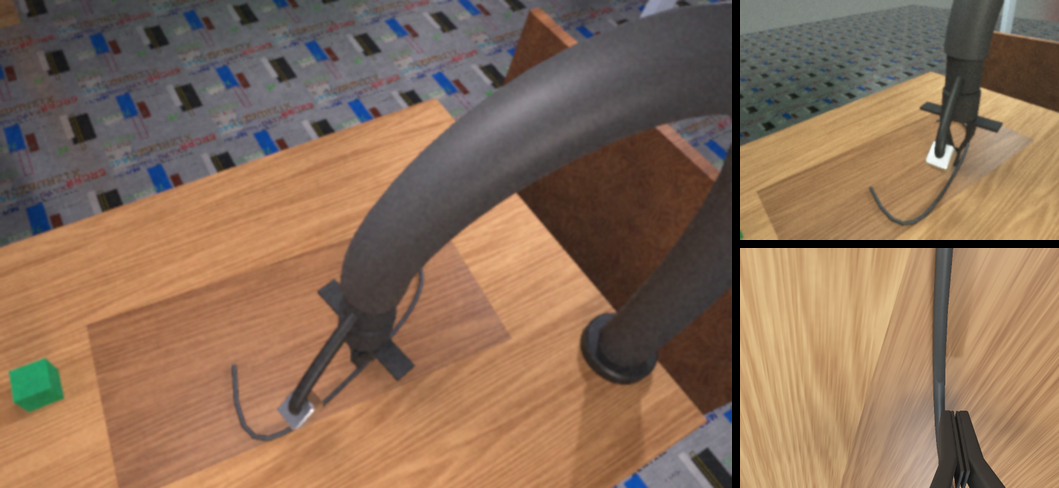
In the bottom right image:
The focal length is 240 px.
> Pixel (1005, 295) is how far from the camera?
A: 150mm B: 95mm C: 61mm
B
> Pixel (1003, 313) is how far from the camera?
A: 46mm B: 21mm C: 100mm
C
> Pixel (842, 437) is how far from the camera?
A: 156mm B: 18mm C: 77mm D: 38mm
A
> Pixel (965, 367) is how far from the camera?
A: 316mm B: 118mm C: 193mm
B
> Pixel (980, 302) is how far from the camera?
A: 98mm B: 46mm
A
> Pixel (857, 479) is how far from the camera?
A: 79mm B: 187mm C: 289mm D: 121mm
B
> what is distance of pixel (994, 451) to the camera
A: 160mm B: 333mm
A
